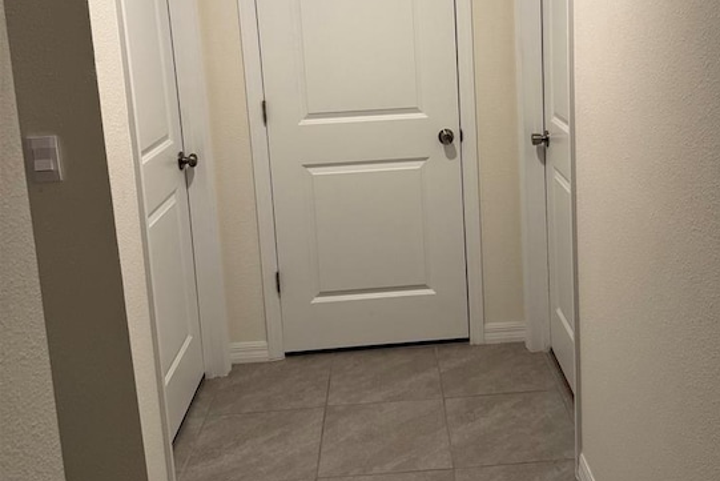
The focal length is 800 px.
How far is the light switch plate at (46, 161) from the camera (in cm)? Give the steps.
Endpoints: (43, 134), (43, 182)
Actual size ≈ 12.3 cm
Apparent size = 182 − 134 = 48 px
Distance = focal length × actual size ÷ apparent size = 800 × 12.3 ÷ 48 = 205.0 cm
